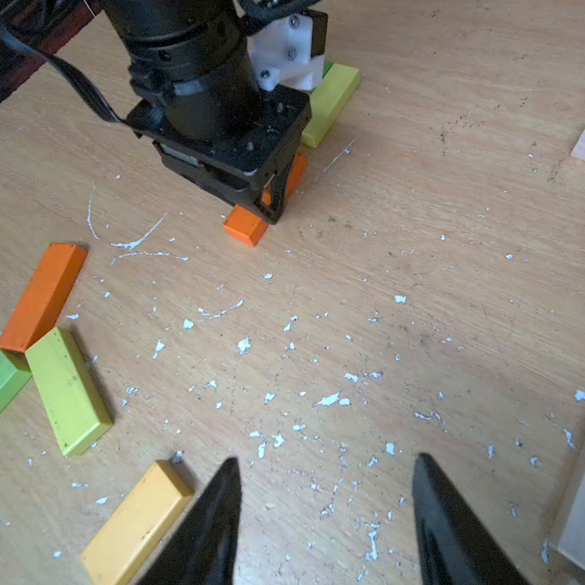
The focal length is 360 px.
How far ahead, along the approach direction, is the yellow block at pixel x=133, y=529 from the gripper fingers, in cm? A rough figure will do. Return JSON.
Answer:
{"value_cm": 6}
With depth held fixed, what translation aligns the gripper with the yellow block at pixel x=133, y=529, in cm? A rough figure will do. Return JSON. Use signs: + is right and up.
Answer:
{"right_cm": -11, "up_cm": -13}
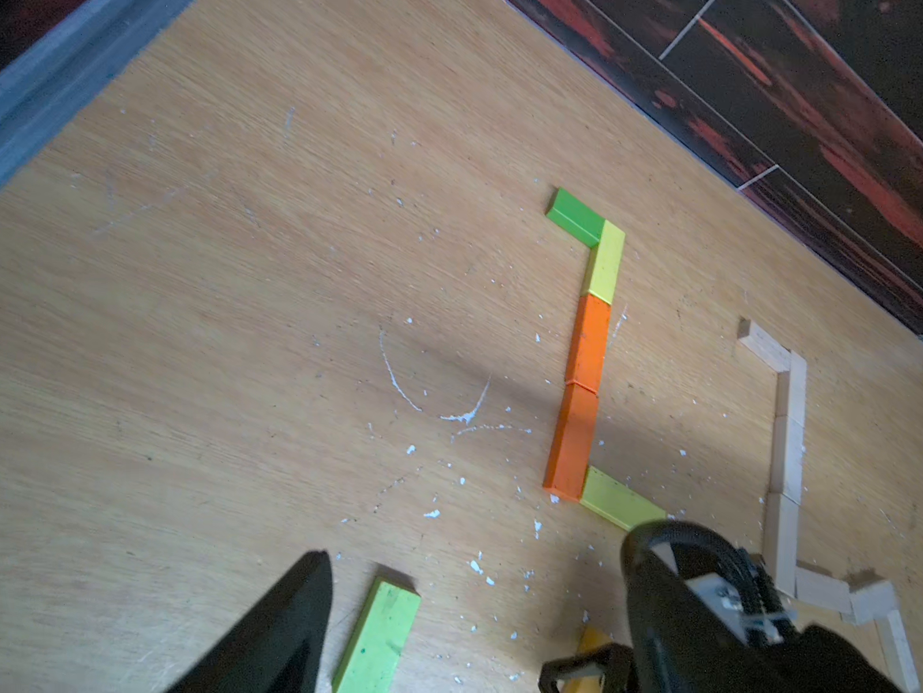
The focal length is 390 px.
How far ahead, along the approach direction, is the orange plank at pixel x=594, y=311 from the gripper fingers, in cm? A rough figure will do. Return JSON.
Answer:
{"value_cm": 29}
